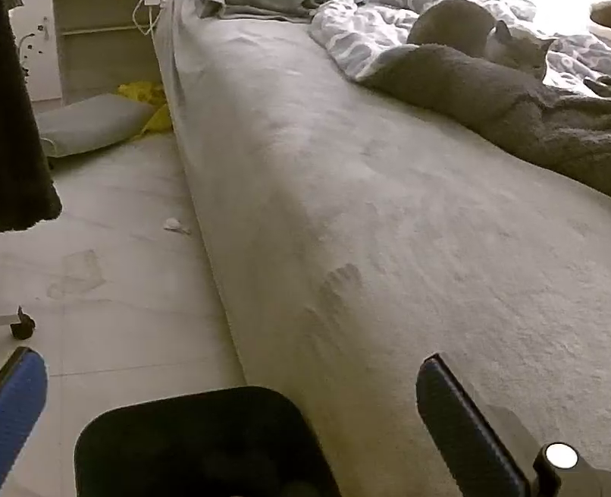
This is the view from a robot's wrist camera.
Give a pixel on a small white crumpled scrap, and its distance along the optical axis in mm. (Use "N/A" if it's out of view.) -> (172, 224), 1101 mm
Locate the bed with one point. (Use "N/A" if it's out of view.) -> (383, 214)
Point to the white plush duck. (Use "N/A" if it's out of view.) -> N/A
